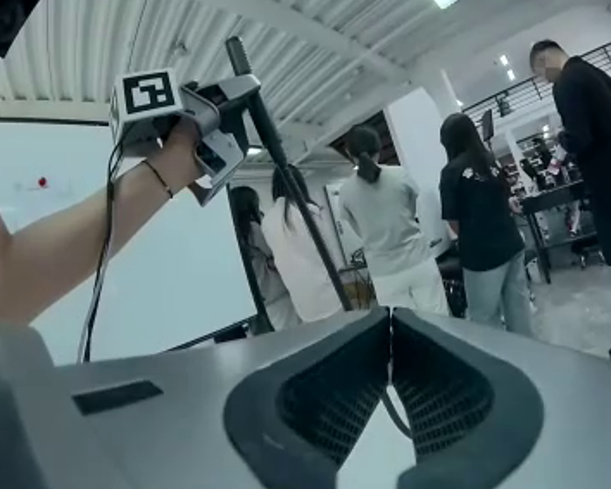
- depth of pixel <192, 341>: 3.4 ft
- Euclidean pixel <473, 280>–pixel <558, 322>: 3.0 ft
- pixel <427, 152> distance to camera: 9.9 ft
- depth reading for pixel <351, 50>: 6.5 ft
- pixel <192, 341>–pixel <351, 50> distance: 8.1 ft
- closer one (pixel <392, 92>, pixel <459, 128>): pixel <459, 128>
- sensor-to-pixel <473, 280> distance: 3.6 ft
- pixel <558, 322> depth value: 4.0 ft
